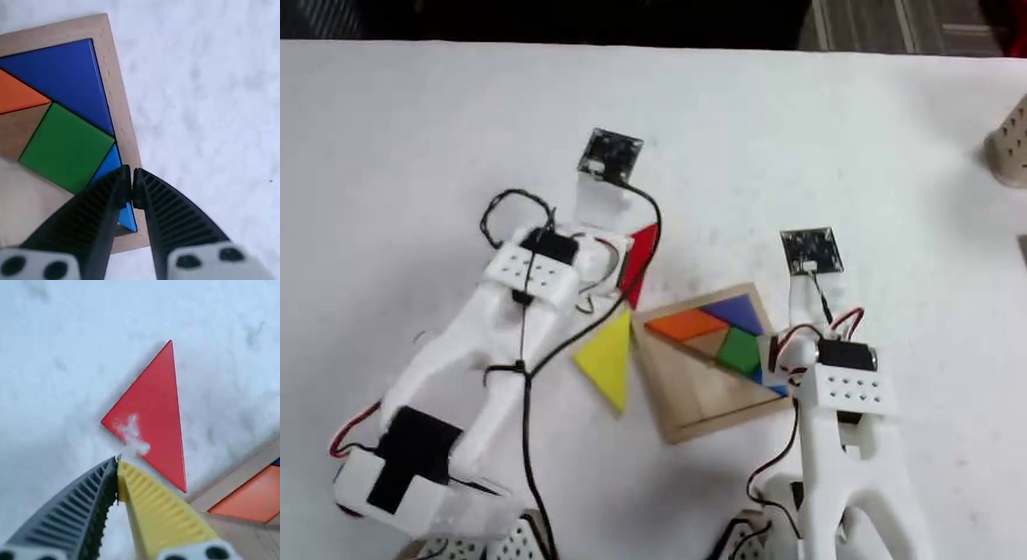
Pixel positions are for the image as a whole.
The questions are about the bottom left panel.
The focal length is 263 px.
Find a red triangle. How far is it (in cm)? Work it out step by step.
Location: (152, 420)
Edges: (102, 424), (179, 416)
Size in the image = √((179 - 102)² + (424 - 416)²) = 77 px
Physical size ≈ 4.9 cm
Depth = focal length · physical size / size in the image = 263 · 4.9 / 77 = 16.7 cm
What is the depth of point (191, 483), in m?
0.171
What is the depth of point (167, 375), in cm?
16.8
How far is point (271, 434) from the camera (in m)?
0.174
